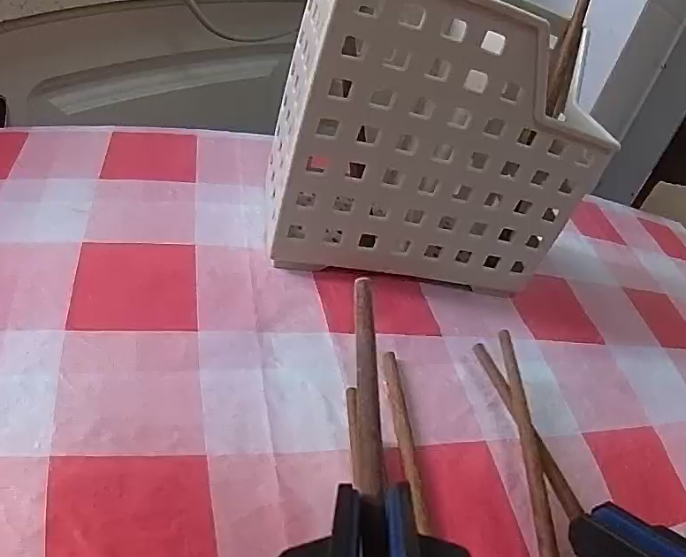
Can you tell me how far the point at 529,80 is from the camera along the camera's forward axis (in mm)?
204

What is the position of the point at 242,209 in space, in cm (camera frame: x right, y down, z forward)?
(-5.4, -3.8, 28.9)

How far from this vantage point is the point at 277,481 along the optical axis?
0.175 m

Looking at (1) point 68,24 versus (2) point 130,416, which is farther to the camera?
(1) point 68,24

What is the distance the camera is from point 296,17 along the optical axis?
54.7 cm

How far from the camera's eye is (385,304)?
26.0 cm

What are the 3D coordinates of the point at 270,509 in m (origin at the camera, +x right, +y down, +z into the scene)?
(-0.024, 0.074, 0.166)

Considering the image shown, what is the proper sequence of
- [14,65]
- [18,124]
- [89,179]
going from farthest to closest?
[18,124]
[14,65]
[89,179]

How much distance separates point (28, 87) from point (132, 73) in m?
0.108

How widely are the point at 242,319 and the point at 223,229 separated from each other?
63 mm

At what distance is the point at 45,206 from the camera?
0.252 metres

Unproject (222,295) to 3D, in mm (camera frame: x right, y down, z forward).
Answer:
(-53, 7, 236)

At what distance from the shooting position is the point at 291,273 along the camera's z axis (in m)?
0.259

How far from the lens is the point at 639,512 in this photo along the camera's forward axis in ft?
0.662

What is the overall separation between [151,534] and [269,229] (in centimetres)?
15.1

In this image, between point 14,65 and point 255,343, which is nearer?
point 255,343

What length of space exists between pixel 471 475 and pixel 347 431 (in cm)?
5.1

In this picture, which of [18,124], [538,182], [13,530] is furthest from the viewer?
[18,124]

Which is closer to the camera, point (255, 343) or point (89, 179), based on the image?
point (255, 343)

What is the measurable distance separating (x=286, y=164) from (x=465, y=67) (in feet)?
0.274

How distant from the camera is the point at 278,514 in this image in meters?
0.165

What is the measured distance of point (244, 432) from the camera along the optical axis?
7.32 inches
